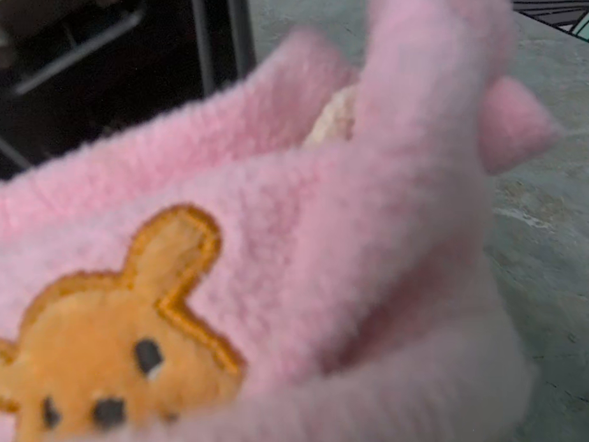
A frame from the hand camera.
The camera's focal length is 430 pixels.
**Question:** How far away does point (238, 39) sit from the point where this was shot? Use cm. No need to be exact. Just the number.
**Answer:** 7

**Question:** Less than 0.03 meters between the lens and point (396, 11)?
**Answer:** nope

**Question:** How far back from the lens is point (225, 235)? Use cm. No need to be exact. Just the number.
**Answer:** 5

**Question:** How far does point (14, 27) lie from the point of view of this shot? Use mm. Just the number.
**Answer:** 62

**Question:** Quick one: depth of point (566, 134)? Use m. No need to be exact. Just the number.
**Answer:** 0.34

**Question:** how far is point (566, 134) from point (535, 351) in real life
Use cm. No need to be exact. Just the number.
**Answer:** 18

